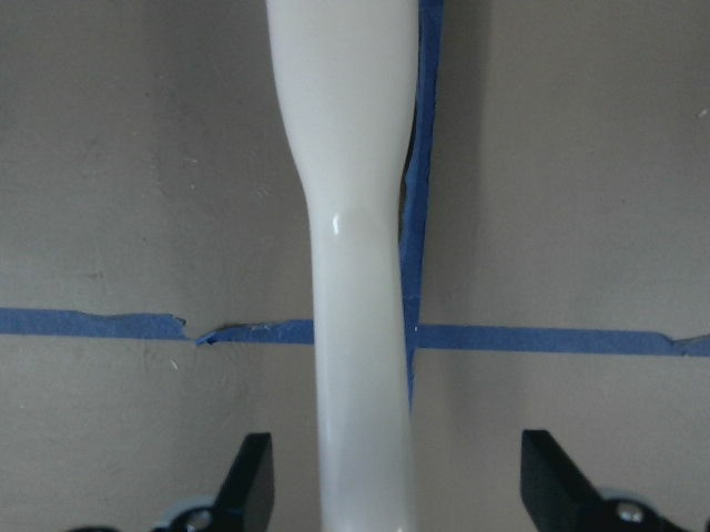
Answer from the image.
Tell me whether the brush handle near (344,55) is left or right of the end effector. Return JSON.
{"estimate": "left"}

